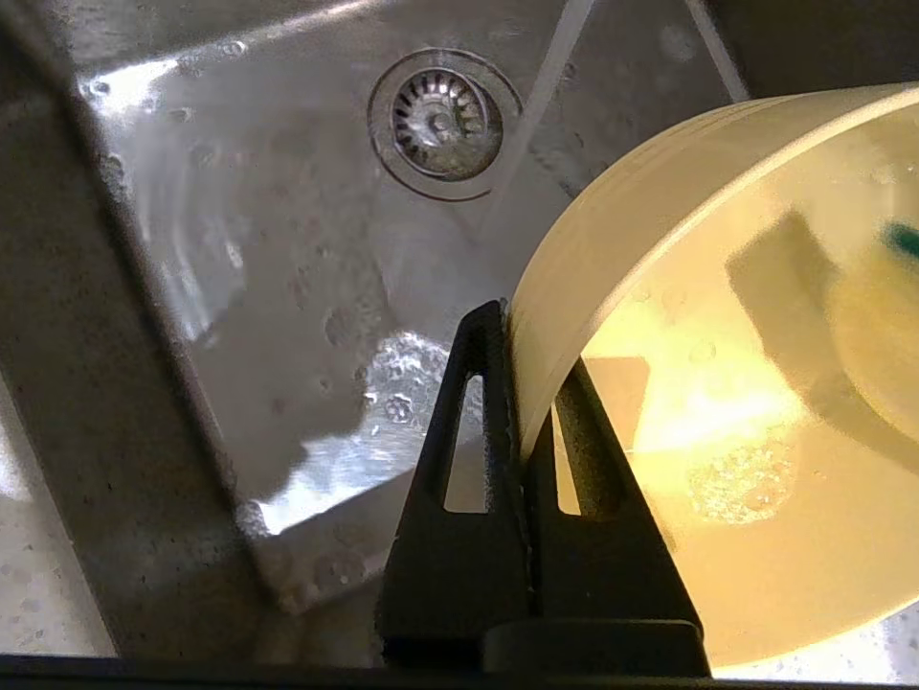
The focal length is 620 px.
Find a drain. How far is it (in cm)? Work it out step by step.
Position in the image: (444, 102)
Edges: (373, 93), (499, 145)
Apparent size = sqrt((499 - 373)**2 + (145 - 93)**2) = 136 px
Actual size ~ 10.0 cm
Distance from the camera = focal length * actual size / apparent size = 620 * 10.0 / 136 = 45.6 cm
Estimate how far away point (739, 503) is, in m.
0.162
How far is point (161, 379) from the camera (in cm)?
37.3
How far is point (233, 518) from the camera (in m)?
0.395
